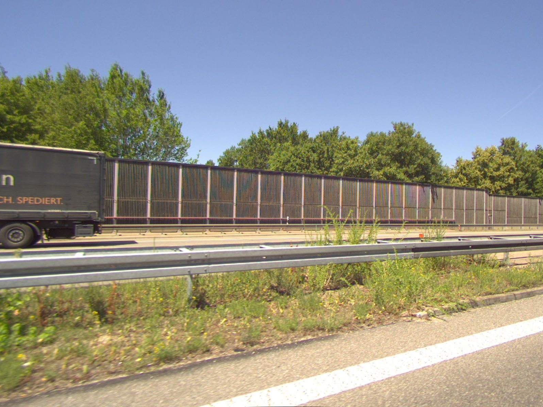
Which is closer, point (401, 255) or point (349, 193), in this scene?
point (401, 255)

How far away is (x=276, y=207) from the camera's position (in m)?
27.1

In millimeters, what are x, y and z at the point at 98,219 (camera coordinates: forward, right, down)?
(15226, -7622, 701)

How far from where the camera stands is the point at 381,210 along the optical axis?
105 ft

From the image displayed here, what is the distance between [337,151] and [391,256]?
33.8 metres

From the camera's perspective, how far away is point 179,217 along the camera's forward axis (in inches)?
936

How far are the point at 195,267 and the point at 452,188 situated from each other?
39.0m

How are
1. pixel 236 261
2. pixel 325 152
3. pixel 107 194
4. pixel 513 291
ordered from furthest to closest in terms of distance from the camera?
pixel 325 152 > pixel 107 194 > pixel 513 291 > pixel 236 261

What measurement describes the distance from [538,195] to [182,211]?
50.7 metres

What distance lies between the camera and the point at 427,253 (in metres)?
6.45

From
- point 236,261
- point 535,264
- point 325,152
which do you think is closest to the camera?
point 236,261

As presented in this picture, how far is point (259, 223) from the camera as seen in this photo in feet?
82.4

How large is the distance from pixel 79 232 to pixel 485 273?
14794mm

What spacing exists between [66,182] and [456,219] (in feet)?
123

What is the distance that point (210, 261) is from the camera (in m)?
4.62

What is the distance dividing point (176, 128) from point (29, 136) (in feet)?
32.2

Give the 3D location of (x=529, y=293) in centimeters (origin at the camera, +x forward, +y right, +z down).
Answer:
(555, 449, 151)

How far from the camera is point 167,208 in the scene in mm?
23489

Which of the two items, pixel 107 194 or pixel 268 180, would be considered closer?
pixel 107 194

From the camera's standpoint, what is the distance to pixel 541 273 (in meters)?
6.28

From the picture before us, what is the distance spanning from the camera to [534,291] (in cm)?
569

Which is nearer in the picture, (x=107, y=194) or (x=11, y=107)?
(x=107, y=194)

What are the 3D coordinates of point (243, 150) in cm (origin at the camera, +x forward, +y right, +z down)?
(8006, -649, -1220)
